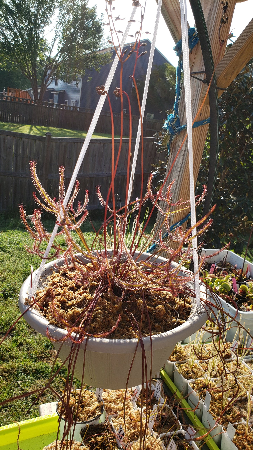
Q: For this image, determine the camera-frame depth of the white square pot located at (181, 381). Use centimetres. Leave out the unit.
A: 98.2
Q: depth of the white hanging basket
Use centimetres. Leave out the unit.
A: 52.3
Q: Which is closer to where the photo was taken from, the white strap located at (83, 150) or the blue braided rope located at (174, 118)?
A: white strap
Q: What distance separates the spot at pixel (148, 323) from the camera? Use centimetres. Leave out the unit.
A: 60.1
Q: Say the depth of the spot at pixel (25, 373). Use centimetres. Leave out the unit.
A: 117.0
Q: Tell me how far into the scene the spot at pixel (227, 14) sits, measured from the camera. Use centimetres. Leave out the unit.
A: 79.9
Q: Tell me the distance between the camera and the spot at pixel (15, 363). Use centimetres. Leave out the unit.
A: 119.9
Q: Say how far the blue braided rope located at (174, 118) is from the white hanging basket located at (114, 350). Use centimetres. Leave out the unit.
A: 55.6
